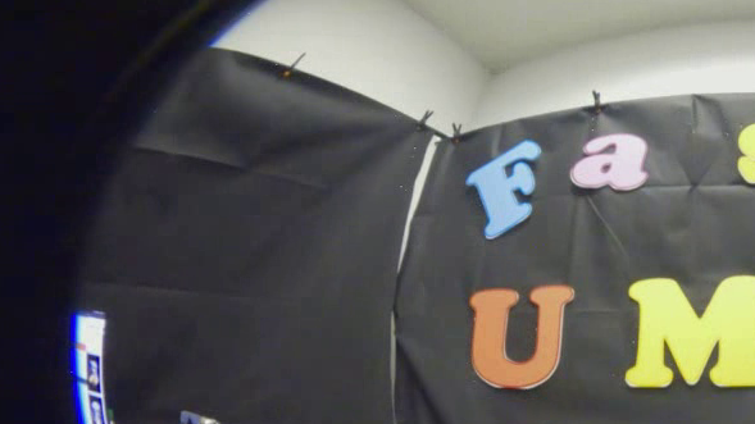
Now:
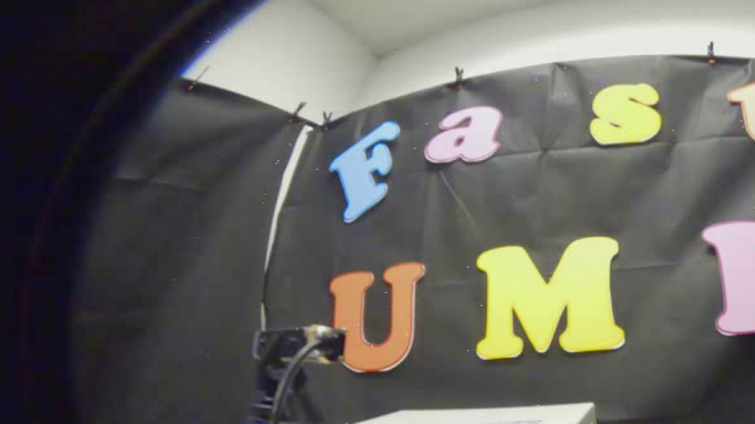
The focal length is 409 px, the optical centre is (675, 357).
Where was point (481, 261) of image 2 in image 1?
[633, 291]
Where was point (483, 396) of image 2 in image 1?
[630, 421]
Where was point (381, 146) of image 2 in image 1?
[522, 165]
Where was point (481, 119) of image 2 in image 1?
[626, 147]
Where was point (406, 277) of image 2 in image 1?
[555, 299]
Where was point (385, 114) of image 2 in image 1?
[521, 132]
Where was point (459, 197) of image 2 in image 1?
[609, 225]
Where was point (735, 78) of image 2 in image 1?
out of view
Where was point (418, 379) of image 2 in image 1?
[560, 400]
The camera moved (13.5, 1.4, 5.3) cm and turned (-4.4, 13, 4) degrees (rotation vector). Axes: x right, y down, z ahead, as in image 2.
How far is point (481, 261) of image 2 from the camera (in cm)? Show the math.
In image 1: (633, 291)
Lens distortion: too large to triangulate
Depth ≈ 92.0 cm
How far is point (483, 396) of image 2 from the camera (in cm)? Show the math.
In image 1: (630, 421)
Lens distortion: too large to triangulate
Depth ≈ 90.6 cm
